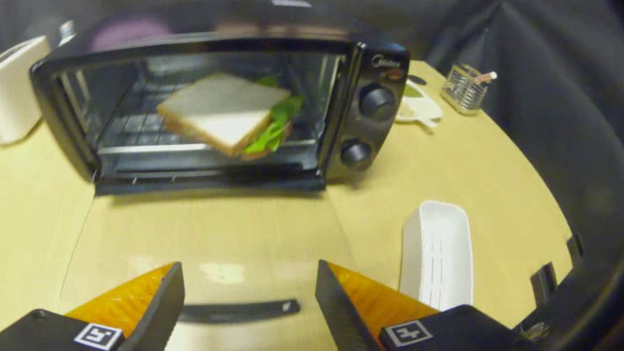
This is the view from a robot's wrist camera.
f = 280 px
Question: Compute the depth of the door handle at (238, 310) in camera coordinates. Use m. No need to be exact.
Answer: It's about 0.20 metres away.

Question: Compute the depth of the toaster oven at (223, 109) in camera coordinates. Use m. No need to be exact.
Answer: About 0.24 metres.

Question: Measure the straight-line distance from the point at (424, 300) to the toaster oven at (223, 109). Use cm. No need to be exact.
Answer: The distance is about 29 centimetres.

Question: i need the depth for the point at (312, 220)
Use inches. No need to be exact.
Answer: Depth: 11 inches.

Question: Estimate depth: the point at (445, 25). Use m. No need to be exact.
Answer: 0.64 metres, roughly.

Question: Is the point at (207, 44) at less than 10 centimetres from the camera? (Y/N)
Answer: N

